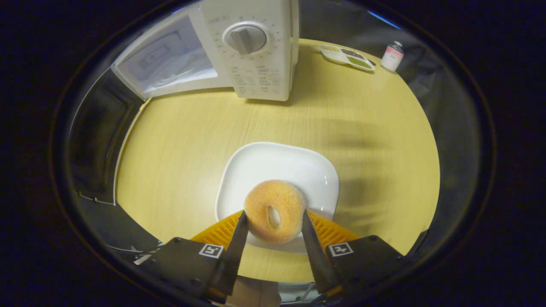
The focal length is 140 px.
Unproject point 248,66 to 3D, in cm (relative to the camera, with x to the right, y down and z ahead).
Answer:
(-2.9, -12.3, 12.6)

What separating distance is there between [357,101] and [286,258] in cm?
31.1

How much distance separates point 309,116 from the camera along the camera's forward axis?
193 millimetres

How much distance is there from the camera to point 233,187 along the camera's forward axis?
16.7 centimetres

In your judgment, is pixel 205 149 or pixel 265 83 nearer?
pixel 265 83

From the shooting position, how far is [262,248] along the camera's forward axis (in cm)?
14.1

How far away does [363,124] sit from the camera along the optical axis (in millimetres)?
181

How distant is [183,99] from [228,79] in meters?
0.13

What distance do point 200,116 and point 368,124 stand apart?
0.29m

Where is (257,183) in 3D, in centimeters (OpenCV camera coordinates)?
(-1.9, 3.6, 16.6)

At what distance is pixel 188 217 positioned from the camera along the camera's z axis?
0.517ft

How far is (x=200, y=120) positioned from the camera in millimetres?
206

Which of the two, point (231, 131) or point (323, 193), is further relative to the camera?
point (231, 131)

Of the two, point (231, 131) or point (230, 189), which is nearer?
point (230, 189)

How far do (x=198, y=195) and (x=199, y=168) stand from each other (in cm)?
4.5

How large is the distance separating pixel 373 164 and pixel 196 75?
358 millimetres

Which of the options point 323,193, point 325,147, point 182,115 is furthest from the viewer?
point 182,115

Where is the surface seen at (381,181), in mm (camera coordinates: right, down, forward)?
(163, 41, 153)

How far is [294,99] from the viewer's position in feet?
0.67

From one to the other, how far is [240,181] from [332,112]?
0.588 ft

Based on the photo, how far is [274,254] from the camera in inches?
5.41

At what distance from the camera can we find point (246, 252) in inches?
5.57

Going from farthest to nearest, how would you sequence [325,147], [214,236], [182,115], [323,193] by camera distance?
[182,115] > [325,147] > [323,193] > [214,236]
